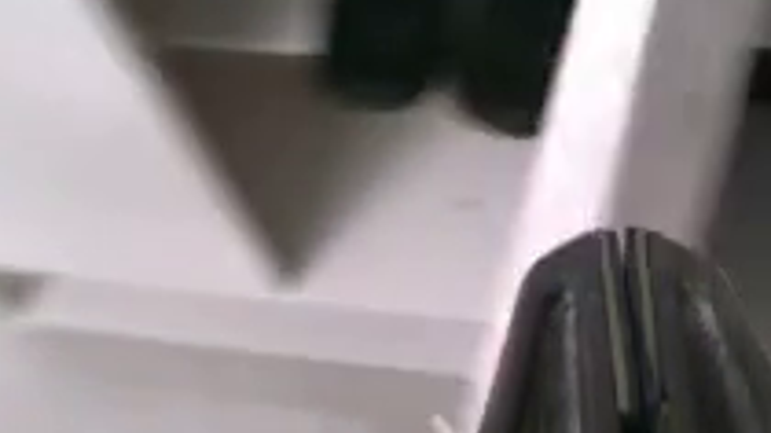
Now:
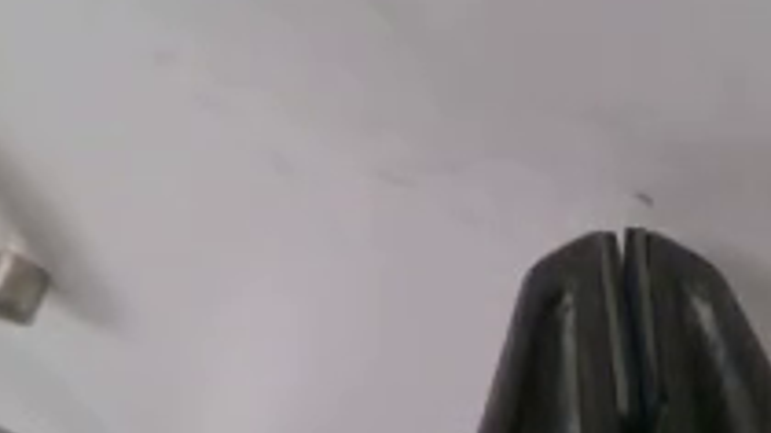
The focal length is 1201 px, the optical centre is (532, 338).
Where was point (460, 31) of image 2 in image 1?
out of view
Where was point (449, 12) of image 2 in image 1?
out of view
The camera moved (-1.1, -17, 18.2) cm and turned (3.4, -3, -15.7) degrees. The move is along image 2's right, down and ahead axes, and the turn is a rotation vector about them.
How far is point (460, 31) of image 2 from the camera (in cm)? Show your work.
Match in image 1: out of view, so can't triangulate
Estimated depth: about 19.2 cm
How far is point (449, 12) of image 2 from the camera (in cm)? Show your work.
Match in image 1: out of view, so can't triangulate
Estimated depth: about 18.8 cm
